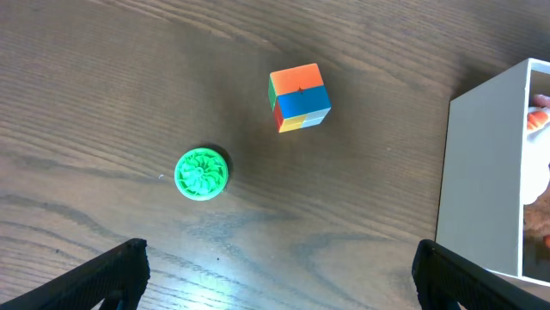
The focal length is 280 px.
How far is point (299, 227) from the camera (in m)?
0.294
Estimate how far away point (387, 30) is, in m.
0.351
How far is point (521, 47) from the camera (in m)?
0.365
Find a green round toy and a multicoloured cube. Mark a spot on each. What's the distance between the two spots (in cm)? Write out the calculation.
Green round toy: at (201, 172), depth ≈ 27.2 cm
Multicoloured cube: at (298, 96), depth ≈ 27.0 cm
Gap across the image ≈ 12.0 cm
Depth gap = 27.2 - 27.0 = 0.2 cm
Total distance = √(gap across the image² + depth gap²) = √(12.0² + 0.2²) = 12.0 cm
